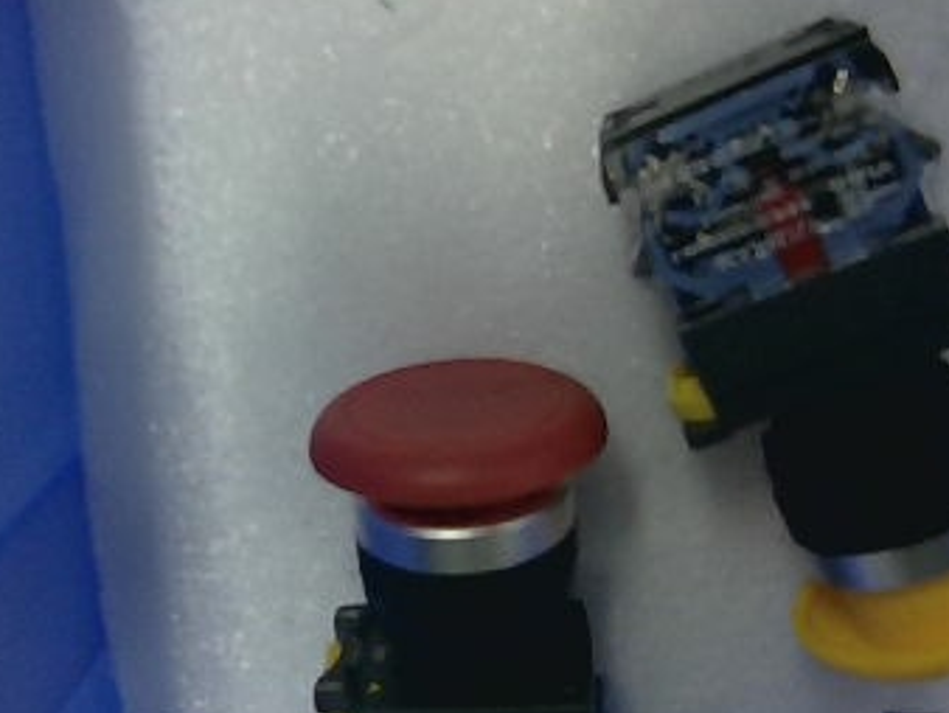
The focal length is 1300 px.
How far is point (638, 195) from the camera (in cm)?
17.3
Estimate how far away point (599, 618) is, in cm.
21.9
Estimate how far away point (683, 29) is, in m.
0.20
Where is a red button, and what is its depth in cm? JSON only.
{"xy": [445, 433], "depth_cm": 18.3}
